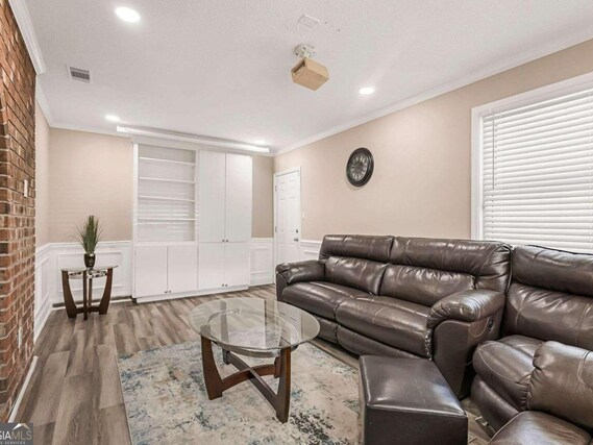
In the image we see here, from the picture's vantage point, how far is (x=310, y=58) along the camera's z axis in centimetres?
252

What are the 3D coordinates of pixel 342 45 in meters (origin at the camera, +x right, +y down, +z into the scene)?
(0.37, -1.41, 2.42)

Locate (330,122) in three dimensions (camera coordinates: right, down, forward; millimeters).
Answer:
(491, -1419, 4319)

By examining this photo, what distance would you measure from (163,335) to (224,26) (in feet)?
9.73

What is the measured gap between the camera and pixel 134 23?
2.18 meters

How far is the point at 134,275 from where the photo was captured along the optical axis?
4.50 meters

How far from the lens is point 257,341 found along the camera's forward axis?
1991 mm

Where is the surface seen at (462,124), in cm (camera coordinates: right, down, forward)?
(162, -96, 296)

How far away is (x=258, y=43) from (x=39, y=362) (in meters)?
3.20

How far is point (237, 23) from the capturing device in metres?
2.17

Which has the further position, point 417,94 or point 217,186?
point 217,186

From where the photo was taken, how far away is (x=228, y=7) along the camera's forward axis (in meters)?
2.02

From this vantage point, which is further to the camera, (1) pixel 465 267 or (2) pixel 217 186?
(2) pixel 217 186

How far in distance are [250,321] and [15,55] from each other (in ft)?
8.11

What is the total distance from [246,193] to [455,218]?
3.47 meters

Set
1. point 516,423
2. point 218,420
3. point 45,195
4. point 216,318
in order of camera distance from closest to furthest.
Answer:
point 516,423, point 218,420, point 216,318, point 45,195

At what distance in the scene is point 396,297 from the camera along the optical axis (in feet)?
9.80

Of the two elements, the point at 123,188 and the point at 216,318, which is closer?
the point at 216,318

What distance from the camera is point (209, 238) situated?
507 centimetres

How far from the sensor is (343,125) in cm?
436

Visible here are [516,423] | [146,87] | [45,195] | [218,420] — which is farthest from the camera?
[45,195]

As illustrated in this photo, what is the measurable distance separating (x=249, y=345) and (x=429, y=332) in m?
1.24

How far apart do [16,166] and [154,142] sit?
276cm
